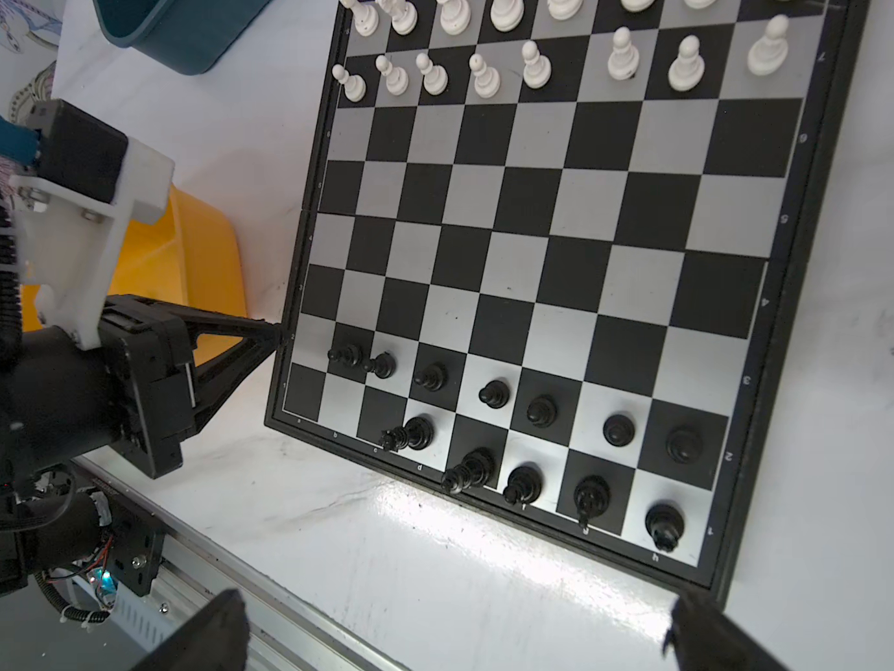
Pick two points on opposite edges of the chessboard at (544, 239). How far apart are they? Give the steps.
Actual size ≈ 31.5 cm
Edge pixels: (307, 183), (797, 300)
Size in pixels = √((797 - 307)² + (300 - 183)²) = 504 px
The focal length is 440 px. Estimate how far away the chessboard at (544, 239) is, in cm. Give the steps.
Depth = focal length · actual size / size in pixels = 440 · 31.5 / 504 = 27.5 cm
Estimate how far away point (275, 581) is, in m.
0.359
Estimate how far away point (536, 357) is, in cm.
25.2
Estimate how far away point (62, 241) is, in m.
0.190
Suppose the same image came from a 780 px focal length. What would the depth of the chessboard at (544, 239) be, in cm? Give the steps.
Depth = focal length · actual size / size in pixels = 780 · 31.5 / 504 = 48.8 cm
